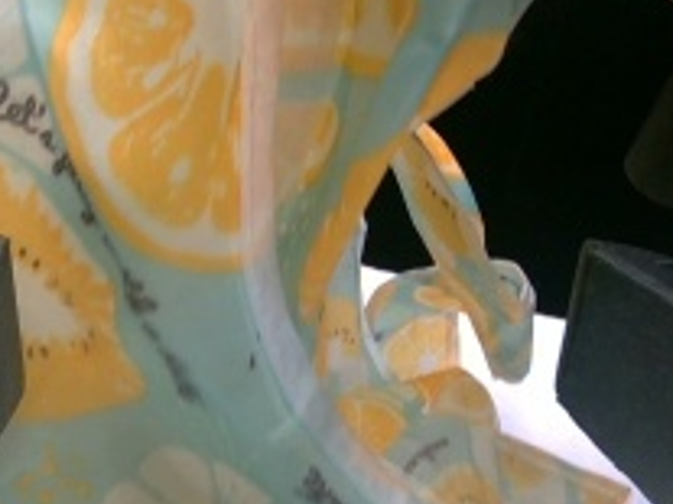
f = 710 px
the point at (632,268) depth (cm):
9
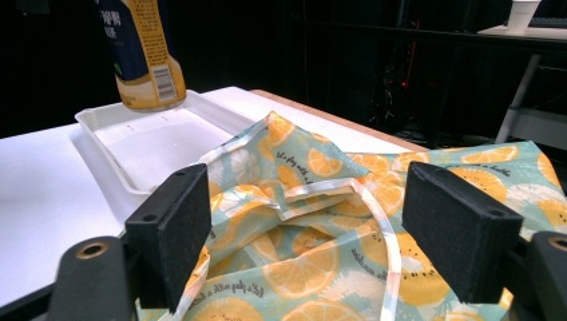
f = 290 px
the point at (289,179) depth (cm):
26
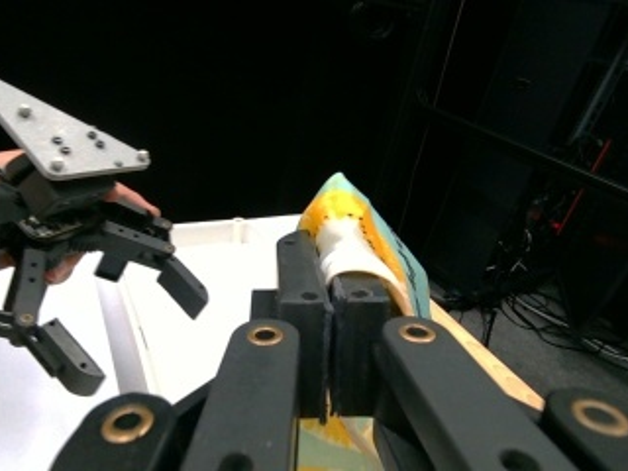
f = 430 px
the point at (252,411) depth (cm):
5
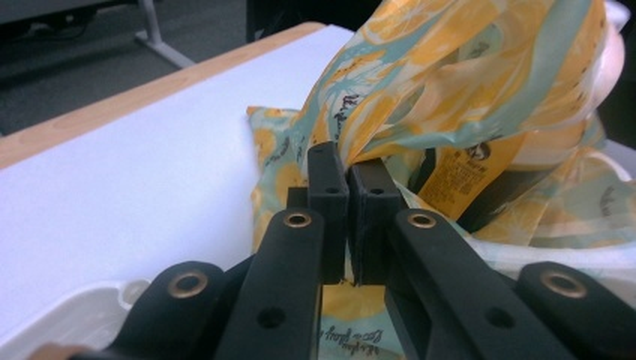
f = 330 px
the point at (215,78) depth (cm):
35
